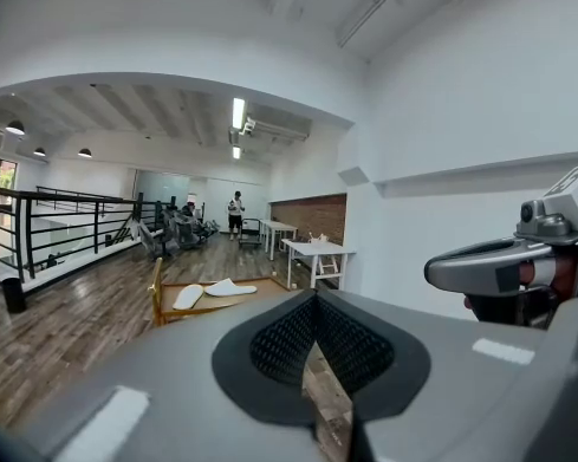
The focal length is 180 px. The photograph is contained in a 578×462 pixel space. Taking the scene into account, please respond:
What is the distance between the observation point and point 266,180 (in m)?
6.216

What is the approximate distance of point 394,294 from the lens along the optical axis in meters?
1.516

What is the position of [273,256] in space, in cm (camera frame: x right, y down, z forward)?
(-37.6, 63.5, 439.0)

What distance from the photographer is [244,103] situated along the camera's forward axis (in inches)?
98.45

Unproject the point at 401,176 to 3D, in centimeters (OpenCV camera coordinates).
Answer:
(95.7, -45.1, 128.8)

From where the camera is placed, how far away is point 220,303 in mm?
800

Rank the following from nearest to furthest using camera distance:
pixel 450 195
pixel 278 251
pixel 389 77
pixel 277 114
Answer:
pixel 450 195, pixel 389 77, pixel 277 114, pixel 278 251

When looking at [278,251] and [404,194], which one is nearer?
[404,194]

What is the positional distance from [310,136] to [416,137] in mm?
2625

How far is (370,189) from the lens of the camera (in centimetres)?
163.2

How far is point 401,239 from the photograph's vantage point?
1.465 meters

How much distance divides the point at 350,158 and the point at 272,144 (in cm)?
387.9

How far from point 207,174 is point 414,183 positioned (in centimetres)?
616.6

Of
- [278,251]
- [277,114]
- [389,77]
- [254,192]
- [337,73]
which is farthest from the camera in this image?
[254,192]

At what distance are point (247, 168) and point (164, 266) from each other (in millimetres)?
4317

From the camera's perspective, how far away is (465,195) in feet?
2.917

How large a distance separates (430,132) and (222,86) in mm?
1788

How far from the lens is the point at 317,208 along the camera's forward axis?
3.204m

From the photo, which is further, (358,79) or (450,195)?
(358,79)

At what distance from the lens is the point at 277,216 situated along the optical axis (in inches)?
240.27

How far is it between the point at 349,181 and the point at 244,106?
229.1 centimetres

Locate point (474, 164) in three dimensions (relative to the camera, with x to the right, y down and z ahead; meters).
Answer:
(1.157, -0.381, 0.710)
